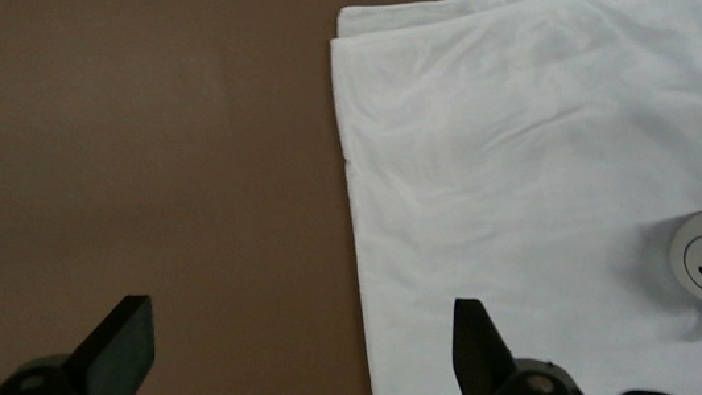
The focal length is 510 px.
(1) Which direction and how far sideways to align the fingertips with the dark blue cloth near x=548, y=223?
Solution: This image doesn't seem to have a dark blue cloth in it.
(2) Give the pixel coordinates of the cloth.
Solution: x=542, y=159
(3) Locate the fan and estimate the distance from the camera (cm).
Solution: I can't spot any fan.
